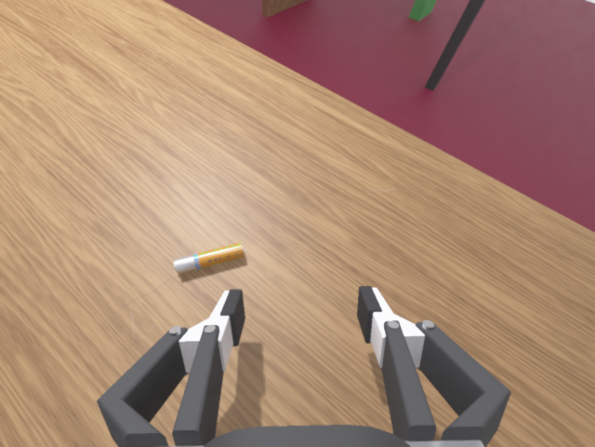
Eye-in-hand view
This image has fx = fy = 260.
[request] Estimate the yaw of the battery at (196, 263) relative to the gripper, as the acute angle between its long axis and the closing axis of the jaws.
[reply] Approx. 18°
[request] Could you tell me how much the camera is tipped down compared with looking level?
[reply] Approx. 59°
